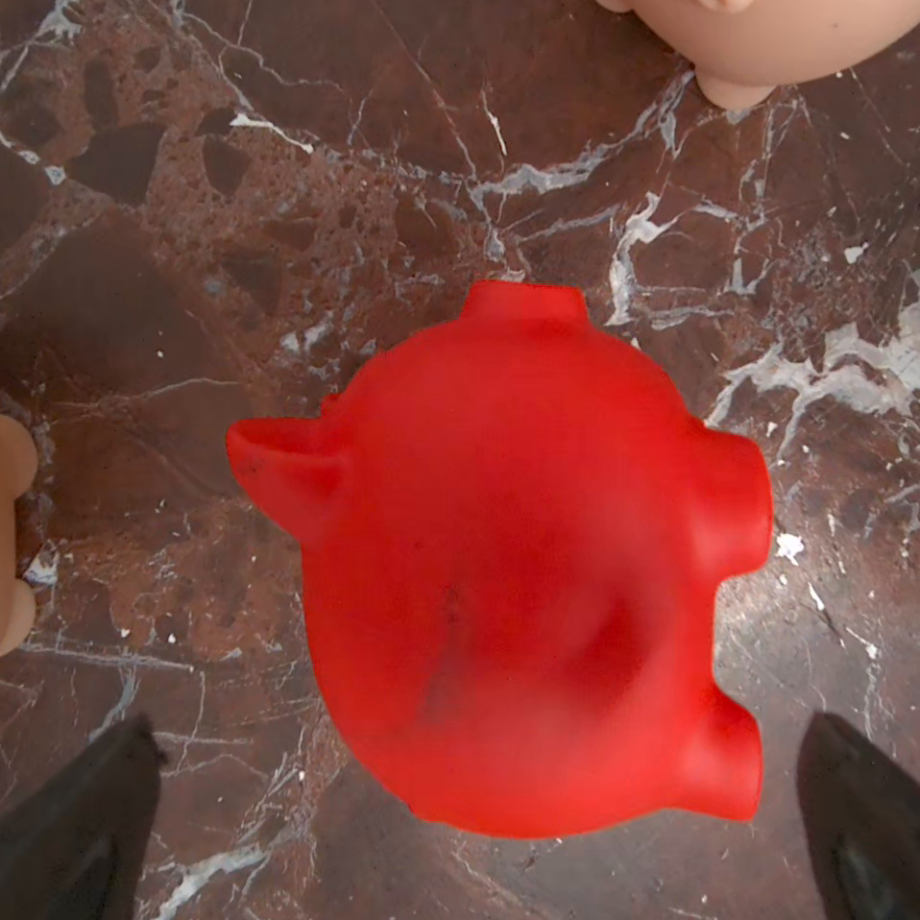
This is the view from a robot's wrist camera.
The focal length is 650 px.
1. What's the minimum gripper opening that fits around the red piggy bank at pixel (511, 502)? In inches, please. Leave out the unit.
3.8
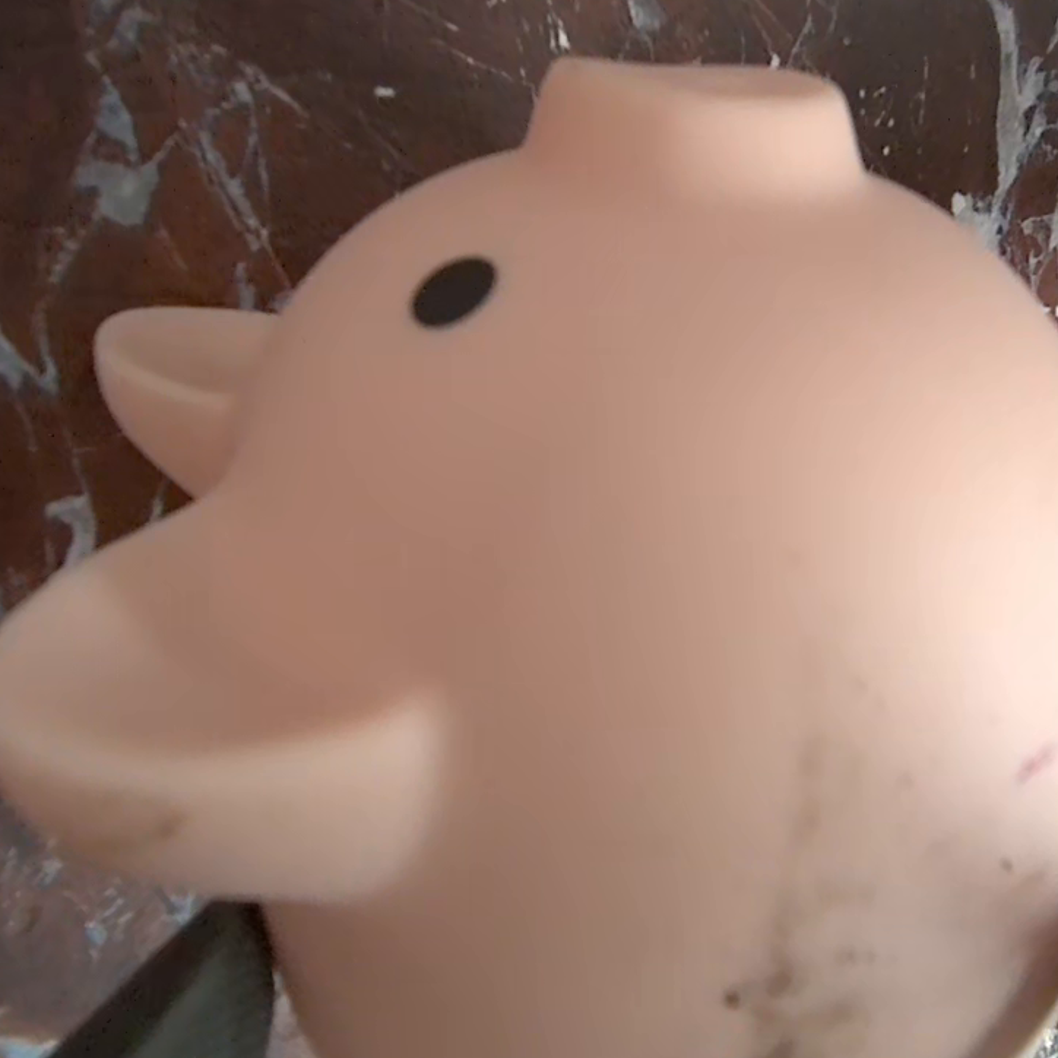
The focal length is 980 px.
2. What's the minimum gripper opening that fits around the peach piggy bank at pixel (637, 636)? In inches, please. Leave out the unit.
3.6
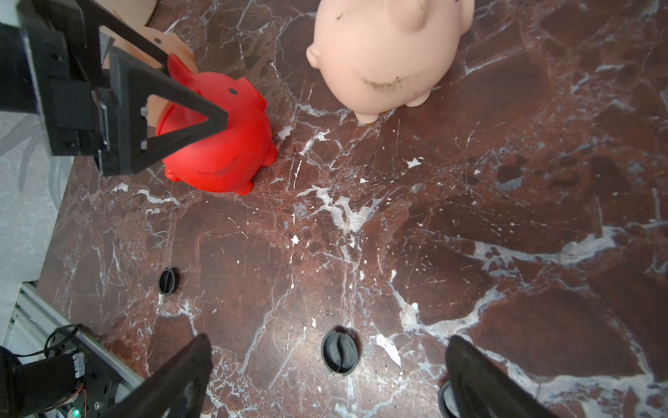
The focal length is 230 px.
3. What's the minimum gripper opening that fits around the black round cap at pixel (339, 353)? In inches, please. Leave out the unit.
1.4
